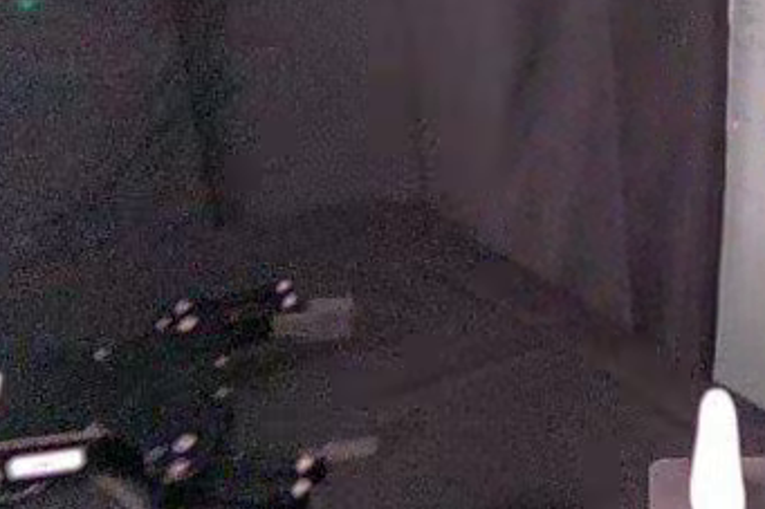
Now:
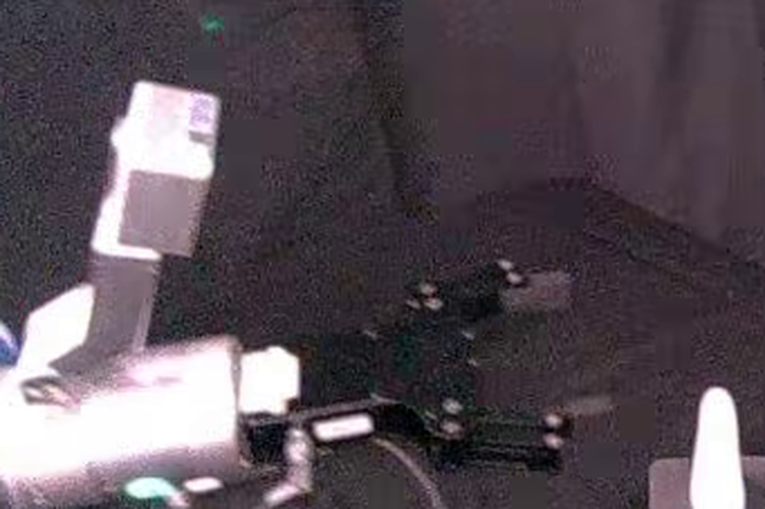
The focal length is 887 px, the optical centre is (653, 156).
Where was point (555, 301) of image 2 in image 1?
[334, 330]
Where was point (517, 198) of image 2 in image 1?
[341, 219]
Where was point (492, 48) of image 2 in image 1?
[328, 56]
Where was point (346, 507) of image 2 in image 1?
out of view
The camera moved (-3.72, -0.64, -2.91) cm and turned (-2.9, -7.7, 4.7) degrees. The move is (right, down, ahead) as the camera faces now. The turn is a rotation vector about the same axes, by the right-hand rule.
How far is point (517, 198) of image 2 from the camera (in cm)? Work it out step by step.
Match in image 1: (341, 219)
Lens distortion: small
Without the rotation = (341, 219) rotated by (2.9, 7.7, -4.7) degrees = (474, 192)
Shift in x = 474 - 517 = -43 px
Pixels from centre = 474 - 653 = -179 px
Depth = (focal length * move right - pixels from centre * move ahead) / shift = (887 * (-3.72) - (-179) * (-2.91)) / (-43) = (-3299.64 - 520.89) / (-43) = -3820.53 / (-43) = 88.8 cm
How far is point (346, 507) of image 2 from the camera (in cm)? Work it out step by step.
Match in image 1: out of view, so can't triangulate
Depth by eye ≈ 47.6 cm
